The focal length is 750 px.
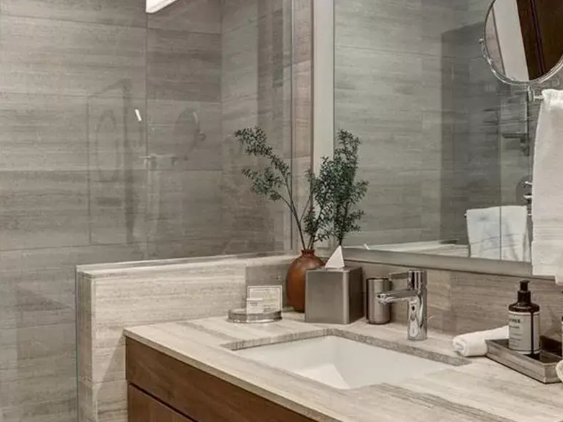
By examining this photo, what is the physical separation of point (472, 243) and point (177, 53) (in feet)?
3.34

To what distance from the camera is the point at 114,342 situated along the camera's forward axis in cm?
206

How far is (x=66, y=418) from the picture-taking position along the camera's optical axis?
2120 mm

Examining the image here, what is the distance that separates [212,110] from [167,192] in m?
0.29

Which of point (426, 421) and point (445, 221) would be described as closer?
point (426, 421)

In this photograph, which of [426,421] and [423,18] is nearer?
[426,421]

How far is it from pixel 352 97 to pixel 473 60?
506mm

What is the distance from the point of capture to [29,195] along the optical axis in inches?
81.3

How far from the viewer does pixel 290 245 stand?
2.46 m

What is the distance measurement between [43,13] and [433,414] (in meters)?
1.49

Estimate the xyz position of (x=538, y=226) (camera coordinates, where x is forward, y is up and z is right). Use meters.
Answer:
(1.57, -0.03, 0.53)

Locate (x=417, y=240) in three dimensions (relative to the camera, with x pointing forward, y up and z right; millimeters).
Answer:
(2062, -80, 370)

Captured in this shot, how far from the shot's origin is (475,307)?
185cm

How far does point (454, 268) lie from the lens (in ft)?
6.31

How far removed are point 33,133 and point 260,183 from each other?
0.72 m

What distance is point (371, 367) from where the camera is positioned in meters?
1.84

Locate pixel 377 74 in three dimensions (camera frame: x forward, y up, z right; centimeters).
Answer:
(218, 40, 28)

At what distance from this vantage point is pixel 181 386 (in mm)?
1758

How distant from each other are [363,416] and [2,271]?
1268mm

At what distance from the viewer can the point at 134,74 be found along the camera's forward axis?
85.6 inches
